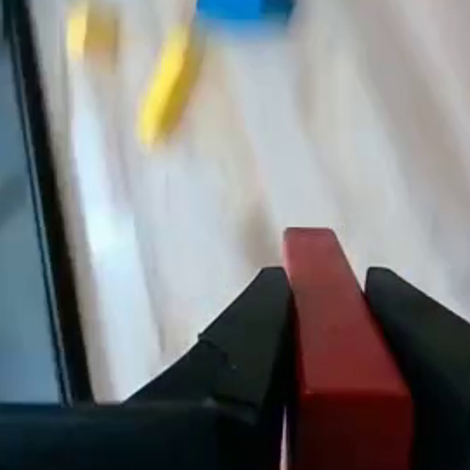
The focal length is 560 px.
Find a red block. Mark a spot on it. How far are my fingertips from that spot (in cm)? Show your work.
Where the fingertips would meet: at (329, 296), depth ~ 11.0 cm
Red block: at (351, 420), depth ~ 6.5 cm
Ahead = object depth - fingertip depth = 6.5 - 11.0 = -4.5 cm
Right of the fingertips ~ -0.1 cm
Down from the fingertips ~ 0.7 cm
Straight-line distance = sqrt(ahead**2 + right**2 + down**2) = sqrt((-4.5)**2 + (-0.1)**2 + 0.7**2) = 4.6 cm
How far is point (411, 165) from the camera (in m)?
0.299
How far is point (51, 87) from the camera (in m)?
0.554
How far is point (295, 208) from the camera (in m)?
0.346
